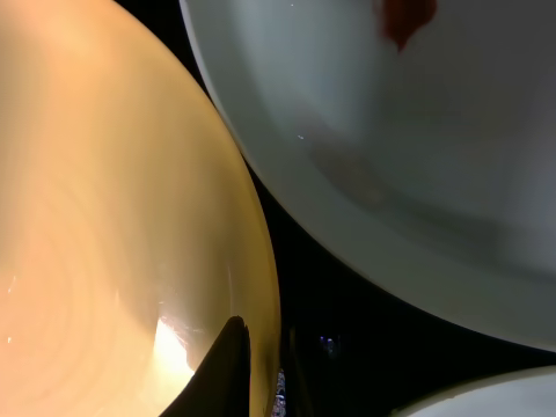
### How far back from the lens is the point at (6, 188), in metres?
0.102 metres

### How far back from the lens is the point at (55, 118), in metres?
0.099 metres

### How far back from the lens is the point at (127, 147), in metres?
0.097 metres

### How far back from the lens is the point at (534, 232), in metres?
0.097 metres

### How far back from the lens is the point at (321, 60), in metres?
0.093 metres

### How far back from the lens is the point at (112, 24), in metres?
0.090 metres

